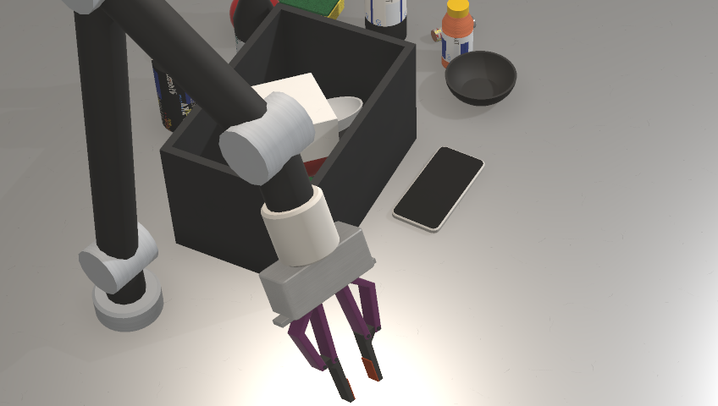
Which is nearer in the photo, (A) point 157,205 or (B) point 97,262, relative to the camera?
(B) point 97,262

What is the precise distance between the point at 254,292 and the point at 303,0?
525mm

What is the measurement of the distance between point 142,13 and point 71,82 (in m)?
0.764

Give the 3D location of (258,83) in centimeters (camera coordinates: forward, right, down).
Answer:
(203.9, -13.2, -15.7)

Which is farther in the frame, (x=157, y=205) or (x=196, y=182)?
(x=157, y=205)

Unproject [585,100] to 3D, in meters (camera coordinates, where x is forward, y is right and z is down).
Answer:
(2.143, 0.312, -0.142)

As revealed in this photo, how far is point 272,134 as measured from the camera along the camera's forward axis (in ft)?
4.856

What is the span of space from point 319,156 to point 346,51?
17.3 centimetres

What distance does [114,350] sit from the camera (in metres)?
1.871

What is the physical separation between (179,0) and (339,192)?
0.571 m

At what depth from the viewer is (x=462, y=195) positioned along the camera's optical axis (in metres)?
2.018

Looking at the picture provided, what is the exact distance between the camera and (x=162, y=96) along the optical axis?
2075 millimetres

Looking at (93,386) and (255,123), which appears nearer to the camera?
(255,123)

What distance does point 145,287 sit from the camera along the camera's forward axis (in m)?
1.886

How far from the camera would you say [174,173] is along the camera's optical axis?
1.881 meters

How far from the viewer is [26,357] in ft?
6.130

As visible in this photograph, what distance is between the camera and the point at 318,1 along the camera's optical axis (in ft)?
7.396
